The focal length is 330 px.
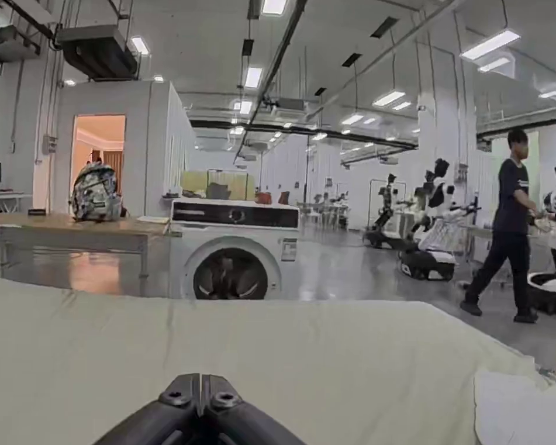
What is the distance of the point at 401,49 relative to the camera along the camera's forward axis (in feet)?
23.03

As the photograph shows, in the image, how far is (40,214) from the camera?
4.706 feet

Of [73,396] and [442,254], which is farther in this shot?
[442,254]

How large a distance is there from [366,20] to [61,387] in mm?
8632

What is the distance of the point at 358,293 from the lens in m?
3.52

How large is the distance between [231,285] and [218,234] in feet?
0.90

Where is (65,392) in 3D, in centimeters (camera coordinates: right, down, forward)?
(-31.6, 26.8, 39.6)

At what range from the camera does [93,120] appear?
598.8cm

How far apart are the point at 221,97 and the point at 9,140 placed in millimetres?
5256

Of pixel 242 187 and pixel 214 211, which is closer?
pixel 214 211

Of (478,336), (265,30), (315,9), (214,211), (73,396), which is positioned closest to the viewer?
(73,396)

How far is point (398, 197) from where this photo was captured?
6871 mm

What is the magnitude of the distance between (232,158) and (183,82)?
2.48 metres

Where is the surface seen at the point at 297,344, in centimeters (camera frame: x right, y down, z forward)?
(5.2, 26.7, 71.2)

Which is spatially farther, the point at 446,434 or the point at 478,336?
the point at 478,336

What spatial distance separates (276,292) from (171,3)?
730.4 cm

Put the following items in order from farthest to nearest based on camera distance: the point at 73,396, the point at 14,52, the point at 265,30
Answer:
the point at 265,30 > the point at 14,52 > the point at 73,396

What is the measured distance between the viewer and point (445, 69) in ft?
20.25

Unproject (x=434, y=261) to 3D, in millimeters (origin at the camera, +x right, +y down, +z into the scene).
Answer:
(2017, 474, 4016)

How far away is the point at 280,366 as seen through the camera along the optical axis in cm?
60.2

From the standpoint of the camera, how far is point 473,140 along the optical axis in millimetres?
6241

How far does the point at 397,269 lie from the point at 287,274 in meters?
3.75

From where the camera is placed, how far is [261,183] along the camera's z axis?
25.794 ft
